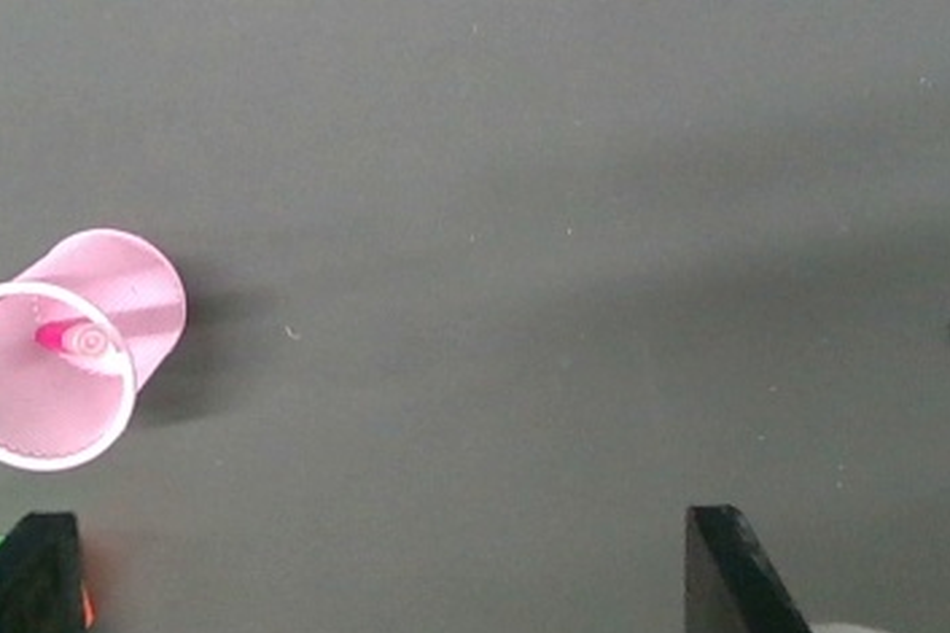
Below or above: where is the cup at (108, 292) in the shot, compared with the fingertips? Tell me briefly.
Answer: The cup at (108, 292) appears above the fingertips in the shot.
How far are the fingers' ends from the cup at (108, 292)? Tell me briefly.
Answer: 35.4 cm away.
